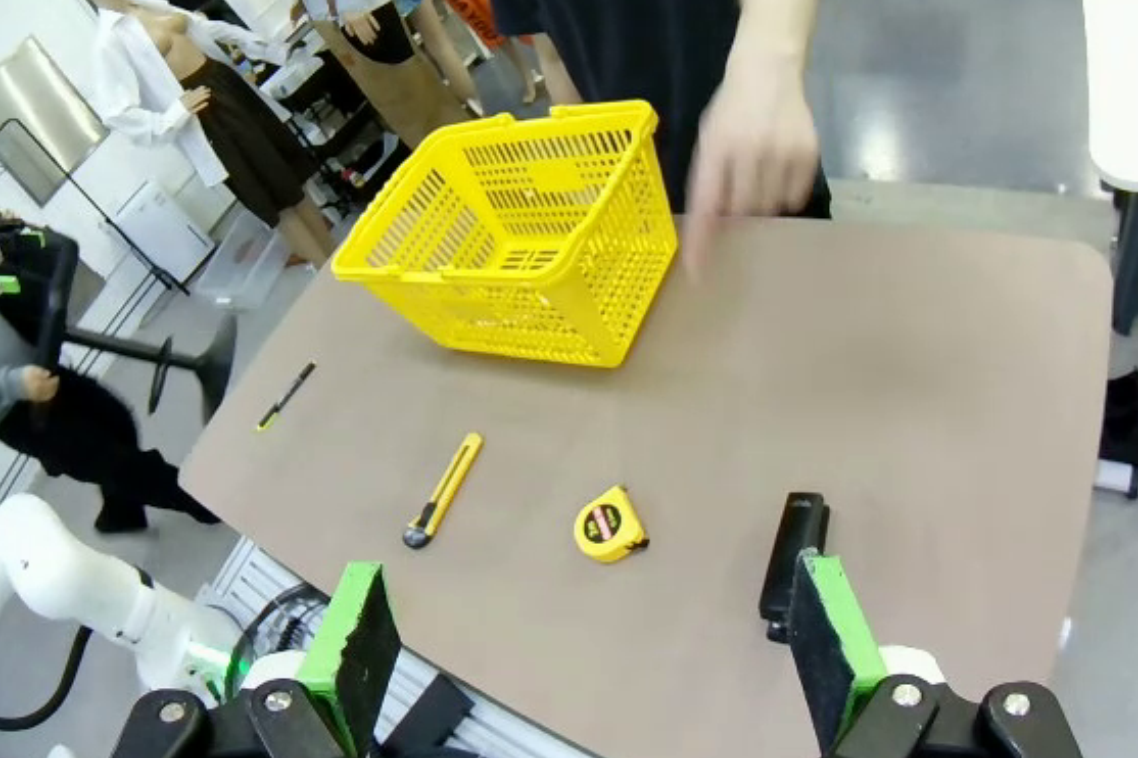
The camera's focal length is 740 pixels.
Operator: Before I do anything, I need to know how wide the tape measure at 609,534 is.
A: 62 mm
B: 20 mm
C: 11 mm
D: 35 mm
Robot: A
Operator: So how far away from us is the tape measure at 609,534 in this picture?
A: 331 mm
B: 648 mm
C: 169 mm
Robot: B
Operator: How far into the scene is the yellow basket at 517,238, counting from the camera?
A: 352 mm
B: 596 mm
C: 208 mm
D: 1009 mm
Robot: D
